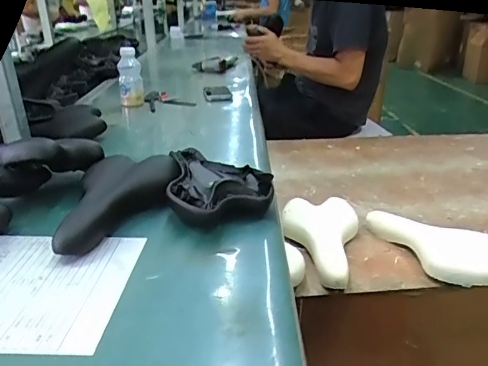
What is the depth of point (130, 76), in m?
1.244
